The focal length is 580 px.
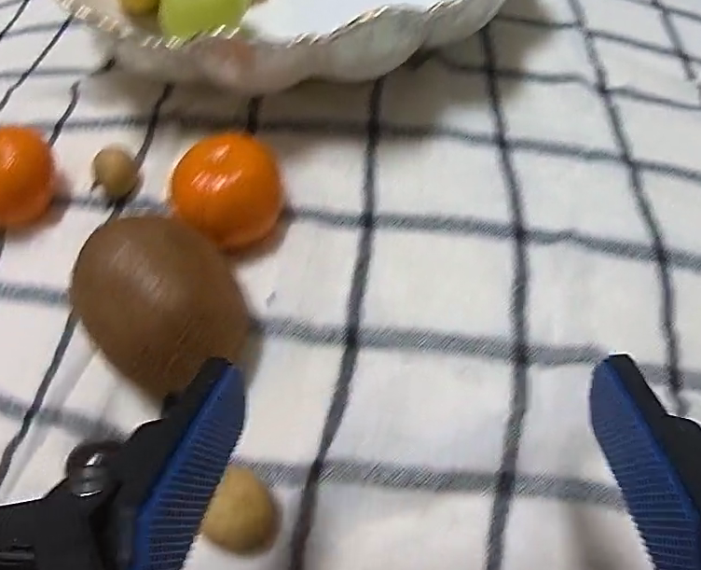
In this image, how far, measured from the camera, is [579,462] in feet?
0.574

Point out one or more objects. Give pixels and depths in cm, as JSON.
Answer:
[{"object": "small tan fruit", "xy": [240, 510], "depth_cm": 15.8}, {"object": "kiwi", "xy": [160, 300], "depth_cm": 16.9}]

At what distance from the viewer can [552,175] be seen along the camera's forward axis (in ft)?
0.780

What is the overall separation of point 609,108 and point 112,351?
0.246 metres

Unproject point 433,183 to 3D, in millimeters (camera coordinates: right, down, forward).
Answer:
(36, -43, 242)

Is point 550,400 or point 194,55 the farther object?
point 194,55

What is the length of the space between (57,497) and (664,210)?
0.793ft

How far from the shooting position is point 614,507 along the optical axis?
0.166 m

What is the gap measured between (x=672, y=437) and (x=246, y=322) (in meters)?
0.141

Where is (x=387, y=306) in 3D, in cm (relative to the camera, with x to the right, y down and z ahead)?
(1.4, 0.8, 21.3)

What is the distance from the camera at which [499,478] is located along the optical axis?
0.176 meters

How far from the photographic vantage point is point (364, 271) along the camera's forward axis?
22.3 centimetres

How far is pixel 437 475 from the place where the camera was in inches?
7.02

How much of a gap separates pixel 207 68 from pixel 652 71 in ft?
0.762

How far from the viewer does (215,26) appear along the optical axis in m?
0.260

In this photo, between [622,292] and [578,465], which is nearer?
[578,465]

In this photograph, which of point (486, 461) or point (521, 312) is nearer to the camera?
point (486, 461)

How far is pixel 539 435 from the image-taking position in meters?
0.181
